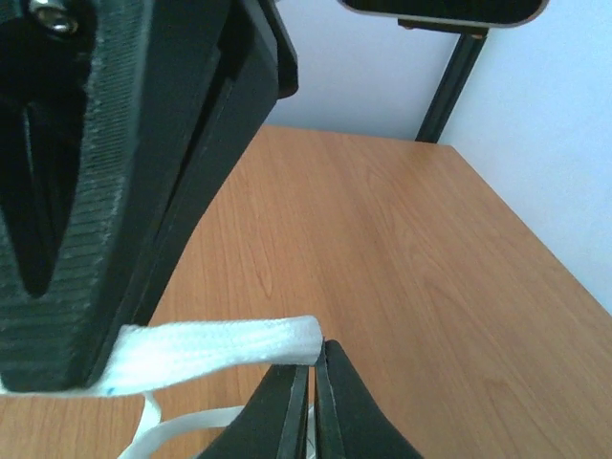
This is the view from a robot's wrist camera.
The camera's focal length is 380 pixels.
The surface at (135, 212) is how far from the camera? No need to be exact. 6 centimeters
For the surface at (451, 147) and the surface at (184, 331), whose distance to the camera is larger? the surface at (451, 147)
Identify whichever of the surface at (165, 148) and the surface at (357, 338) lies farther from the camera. the surface at (357, 338)
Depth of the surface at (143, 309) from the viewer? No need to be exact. 7 centimeters
